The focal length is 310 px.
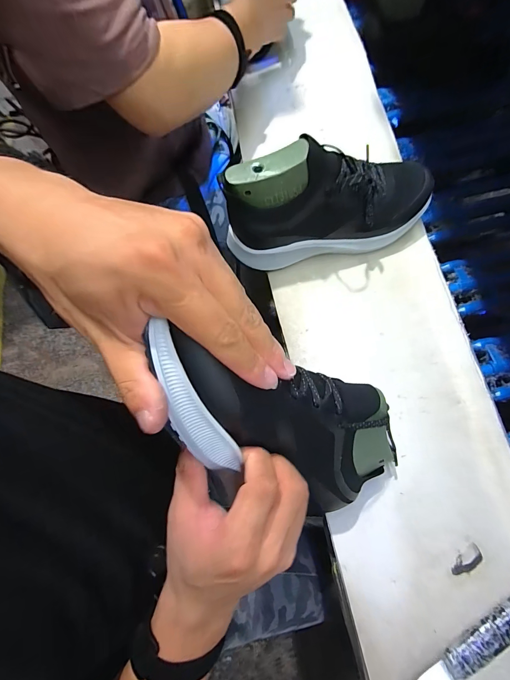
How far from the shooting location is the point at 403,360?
377mm

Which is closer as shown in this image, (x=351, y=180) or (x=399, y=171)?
(x=351, y=180)

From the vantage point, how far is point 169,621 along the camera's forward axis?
0.21 metres

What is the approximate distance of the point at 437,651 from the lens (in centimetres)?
24.4

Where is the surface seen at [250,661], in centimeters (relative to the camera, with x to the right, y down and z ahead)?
(-1.5, 95.0, 79.8)

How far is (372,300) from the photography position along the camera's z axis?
0.42 m

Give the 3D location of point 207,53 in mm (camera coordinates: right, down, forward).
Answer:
(-50, -348, 464)

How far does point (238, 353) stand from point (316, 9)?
821 millimetres

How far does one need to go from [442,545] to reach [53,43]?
676mm

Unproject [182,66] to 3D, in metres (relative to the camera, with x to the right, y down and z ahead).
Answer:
(-0.078, -0.315, 0.443)

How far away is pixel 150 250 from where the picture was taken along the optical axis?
0.15 m

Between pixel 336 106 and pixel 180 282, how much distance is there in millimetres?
605

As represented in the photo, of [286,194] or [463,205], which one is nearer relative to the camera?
[286,194]

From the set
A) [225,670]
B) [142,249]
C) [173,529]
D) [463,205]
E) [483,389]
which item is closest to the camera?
[142,249]

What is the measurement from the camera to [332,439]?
250 millimetres

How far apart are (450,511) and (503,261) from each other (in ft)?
1.31

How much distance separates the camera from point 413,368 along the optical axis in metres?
0.37

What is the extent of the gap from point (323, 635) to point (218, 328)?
1144 mm

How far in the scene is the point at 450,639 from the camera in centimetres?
24.7

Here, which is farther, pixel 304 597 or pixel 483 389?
pixel 304 597

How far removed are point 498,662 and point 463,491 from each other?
6.47 inches

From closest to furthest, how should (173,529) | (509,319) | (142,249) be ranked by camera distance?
(142,249), (173,529), (509,319)

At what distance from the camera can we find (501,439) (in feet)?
1.05
